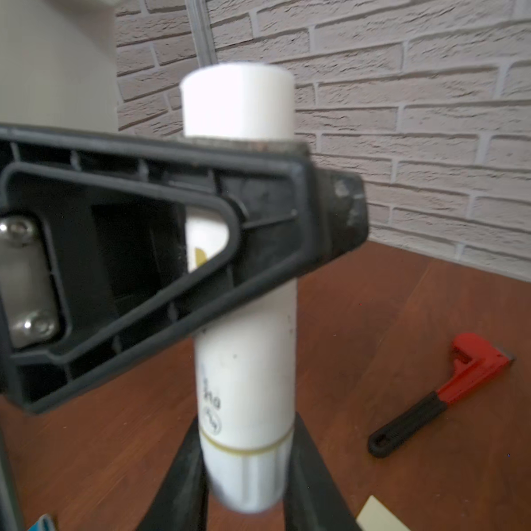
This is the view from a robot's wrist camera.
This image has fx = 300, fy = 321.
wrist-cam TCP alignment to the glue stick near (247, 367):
right 0 centimetres, then up 4 centimetres
